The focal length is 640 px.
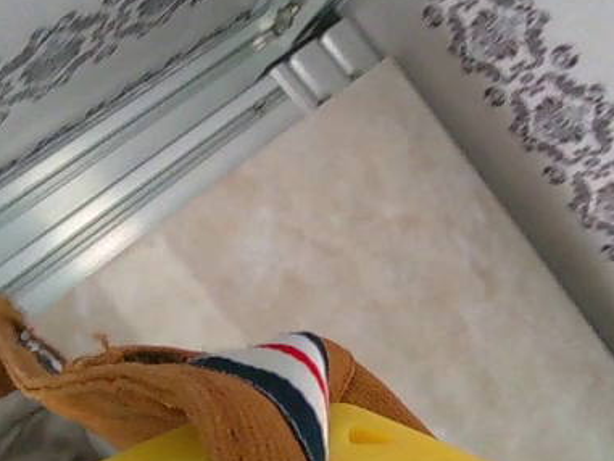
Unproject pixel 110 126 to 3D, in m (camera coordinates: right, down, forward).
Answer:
(-0.114, -0.060, 0.362)

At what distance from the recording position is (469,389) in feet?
1.258

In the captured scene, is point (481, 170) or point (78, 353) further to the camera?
point (481, 170)

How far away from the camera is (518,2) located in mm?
321

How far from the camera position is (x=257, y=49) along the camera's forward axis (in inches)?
15.76

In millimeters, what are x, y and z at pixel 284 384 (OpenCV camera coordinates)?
(-3, 18, 74)

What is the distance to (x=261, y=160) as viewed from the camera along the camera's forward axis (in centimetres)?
35.9

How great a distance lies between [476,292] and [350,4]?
20.0 centimetres

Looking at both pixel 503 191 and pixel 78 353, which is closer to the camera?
pixel 78 353

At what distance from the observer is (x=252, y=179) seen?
0.355 metres

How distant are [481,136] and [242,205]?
161 mm

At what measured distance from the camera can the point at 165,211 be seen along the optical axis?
13.39 inches

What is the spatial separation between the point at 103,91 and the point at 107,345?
138 mm

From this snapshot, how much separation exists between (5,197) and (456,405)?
0.281 meters

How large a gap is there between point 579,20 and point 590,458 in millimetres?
270

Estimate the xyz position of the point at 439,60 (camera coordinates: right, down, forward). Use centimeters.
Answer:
(8.1, -10.4, 38.6)

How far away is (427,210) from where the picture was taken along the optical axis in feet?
1.293

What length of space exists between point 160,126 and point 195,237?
0.238ft

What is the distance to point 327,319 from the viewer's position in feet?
1.174

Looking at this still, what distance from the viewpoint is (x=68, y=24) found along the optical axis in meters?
0.238
